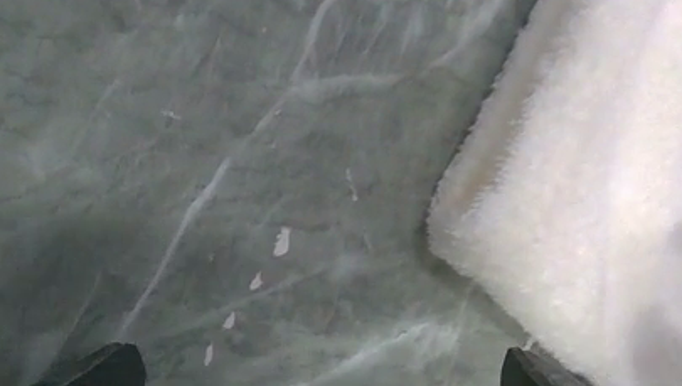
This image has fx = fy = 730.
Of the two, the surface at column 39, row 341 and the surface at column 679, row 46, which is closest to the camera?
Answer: the surface at column 39, row 341
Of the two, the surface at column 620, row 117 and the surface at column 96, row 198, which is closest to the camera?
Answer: the surface at column 96, row 198
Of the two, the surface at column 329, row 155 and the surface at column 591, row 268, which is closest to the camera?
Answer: the surface at column 329, row 155
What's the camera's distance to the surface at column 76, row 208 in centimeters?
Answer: 14.0 centimeters
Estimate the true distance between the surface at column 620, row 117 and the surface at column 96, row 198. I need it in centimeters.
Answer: 13.3 centimeters
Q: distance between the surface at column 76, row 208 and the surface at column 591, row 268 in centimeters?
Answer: 13.5 centimeters
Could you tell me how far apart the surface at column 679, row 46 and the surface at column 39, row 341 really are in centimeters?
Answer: 18.0 centimeters
